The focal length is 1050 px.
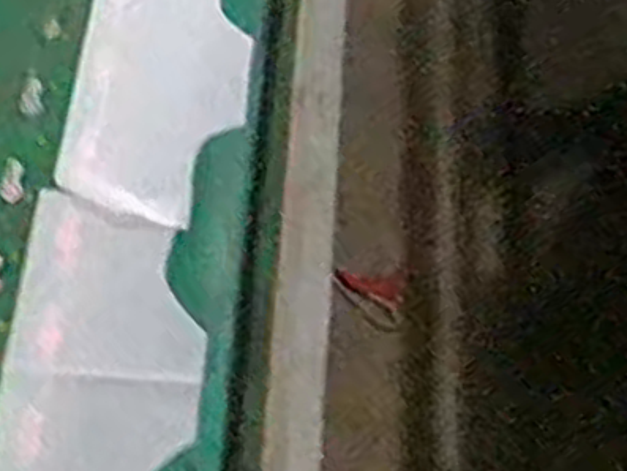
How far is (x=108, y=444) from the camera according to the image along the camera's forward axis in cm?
70.4

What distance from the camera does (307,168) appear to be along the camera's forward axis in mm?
826

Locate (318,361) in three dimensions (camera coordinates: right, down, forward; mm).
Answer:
(3, 91, 770)

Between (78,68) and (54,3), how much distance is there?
0.240ft

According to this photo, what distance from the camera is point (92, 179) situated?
802 mm

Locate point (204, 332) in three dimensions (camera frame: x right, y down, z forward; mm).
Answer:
(-77, 68, 746)

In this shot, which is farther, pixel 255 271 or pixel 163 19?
pixel 163 19

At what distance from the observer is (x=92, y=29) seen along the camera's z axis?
0.866 meters

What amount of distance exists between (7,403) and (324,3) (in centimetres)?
42.9

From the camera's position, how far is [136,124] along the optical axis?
0.825 metres

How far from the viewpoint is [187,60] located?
85.8 centimetres

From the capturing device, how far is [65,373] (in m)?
0.723

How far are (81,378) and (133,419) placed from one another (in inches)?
1.83

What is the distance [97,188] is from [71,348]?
0.427ft

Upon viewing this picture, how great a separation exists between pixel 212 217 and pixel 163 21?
0.194 meters

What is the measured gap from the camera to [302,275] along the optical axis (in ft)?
2.584

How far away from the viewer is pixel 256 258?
77.9 centimetres

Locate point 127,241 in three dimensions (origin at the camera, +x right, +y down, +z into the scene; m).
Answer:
(-0.138, 0.004, 0.779)

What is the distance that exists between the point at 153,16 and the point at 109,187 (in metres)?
0.168
